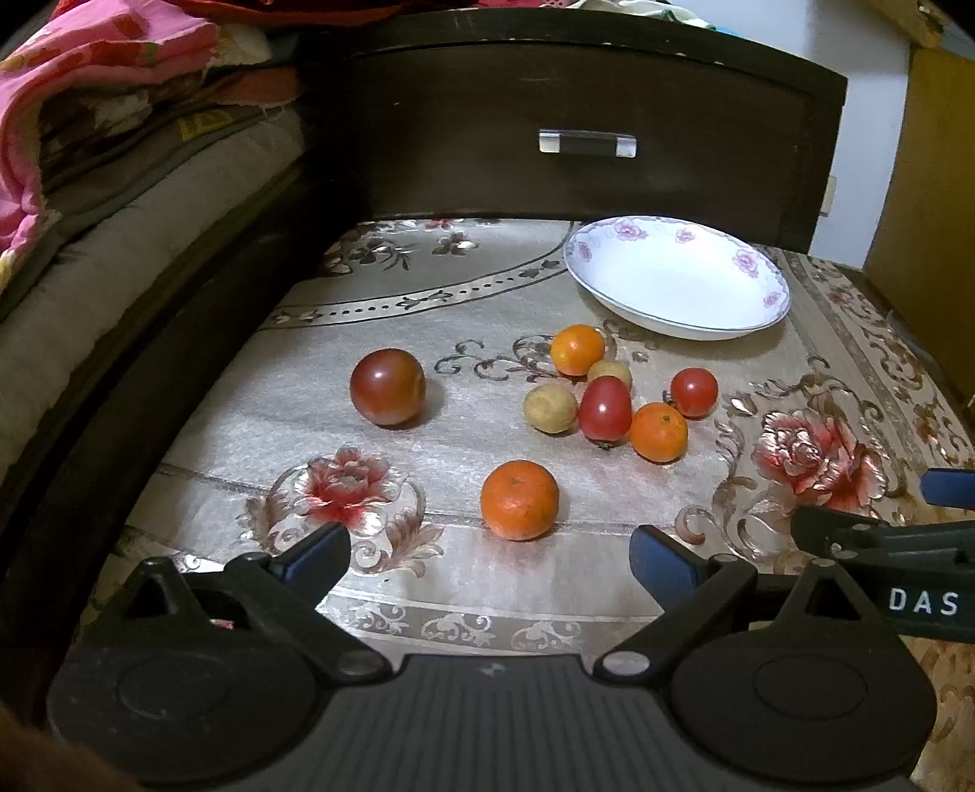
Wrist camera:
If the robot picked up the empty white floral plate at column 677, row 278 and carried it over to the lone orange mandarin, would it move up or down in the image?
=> down
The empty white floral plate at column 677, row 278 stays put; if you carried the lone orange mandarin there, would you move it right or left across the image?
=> right
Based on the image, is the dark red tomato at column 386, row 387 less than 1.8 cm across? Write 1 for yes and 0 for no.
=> 0
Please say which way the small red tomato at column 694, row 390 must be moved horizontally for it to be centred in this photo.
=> left
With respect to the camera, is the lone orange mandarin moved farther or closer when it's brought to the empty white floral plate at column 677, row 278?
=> farther
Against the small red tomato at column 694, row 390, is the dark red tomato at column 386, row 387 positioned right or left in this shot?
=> left
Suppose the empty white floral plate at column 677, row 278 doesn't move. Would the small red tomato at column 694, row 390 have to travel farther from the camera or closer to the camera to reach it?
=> farther
